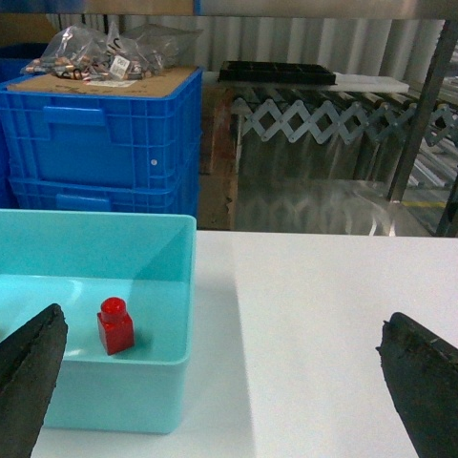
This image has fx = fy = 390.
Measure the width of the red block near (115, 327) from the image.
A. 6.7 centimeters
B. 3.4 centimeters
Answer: B
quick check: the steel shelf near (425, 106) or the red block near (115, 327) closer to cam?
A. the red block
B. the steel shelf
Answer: A
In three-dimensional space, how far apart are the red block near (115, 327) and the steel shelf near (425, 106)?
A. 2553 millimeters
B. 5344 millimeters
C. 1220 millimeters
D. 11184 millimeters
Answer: C
